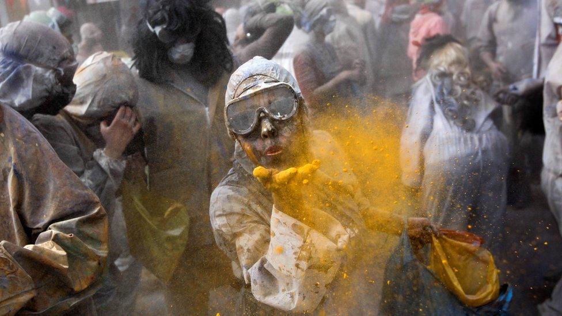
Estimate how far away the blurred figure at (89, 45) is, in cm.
425.4
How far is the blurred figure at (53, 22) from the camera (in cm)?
435.9
